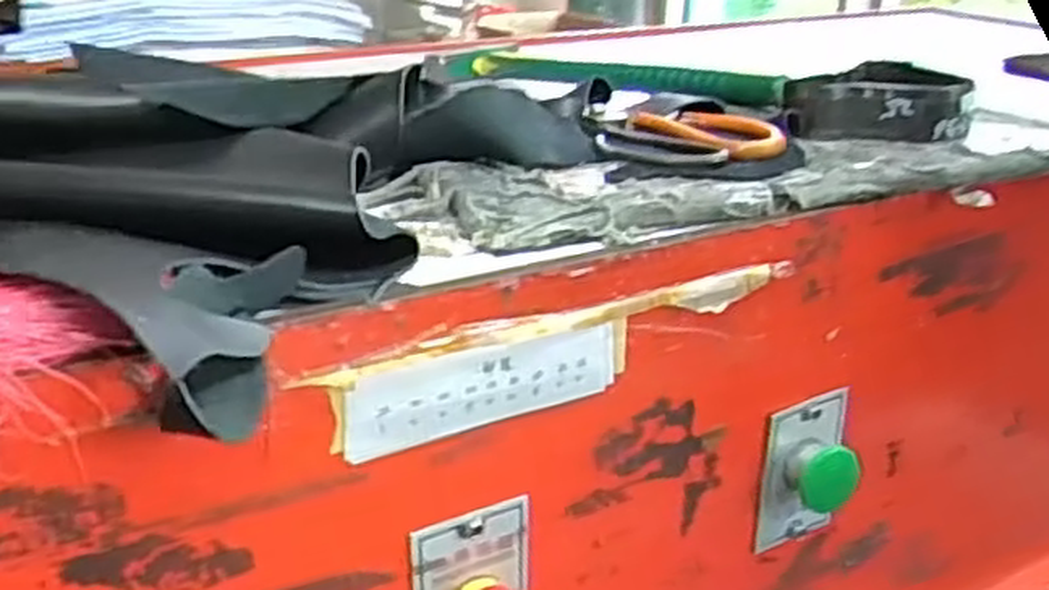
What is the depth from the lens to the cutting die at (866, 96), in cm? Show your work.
Edge pixels: (782, 97), (971, 102)
Real size across the view ≈ 11.2 cm
Size in pixels = √((971 - 782)² + (102 - 97)²) = 189 px
Focal length ≈ 1050 px
Depth = focal length × real size / size in pixels = 1050 × 11.2 / 189 = 62.2 cm
